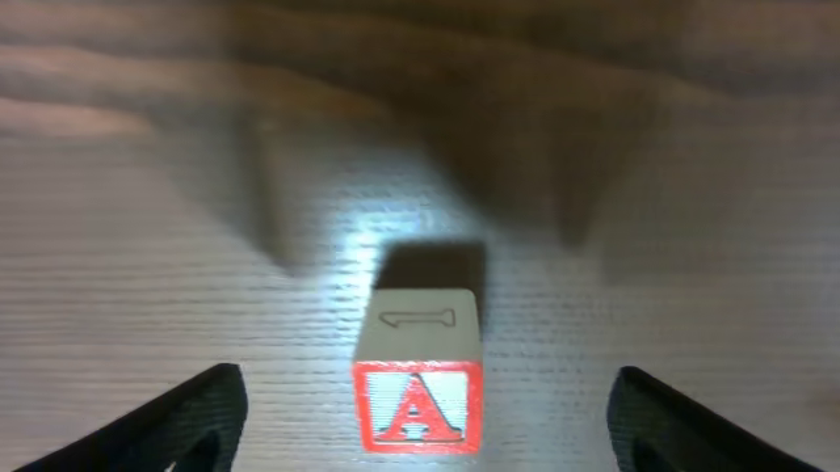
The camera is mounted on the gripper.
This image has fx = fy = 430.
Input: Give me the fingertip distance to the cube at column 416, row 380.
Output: 0.3 cm
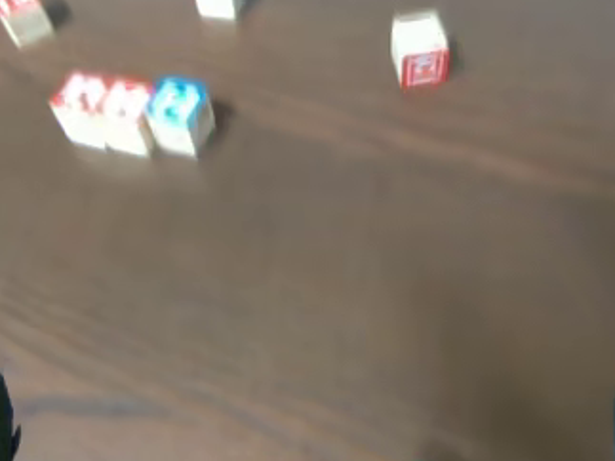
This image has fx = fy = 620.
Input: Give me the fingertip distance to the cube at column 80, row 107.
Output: 32.4 cm
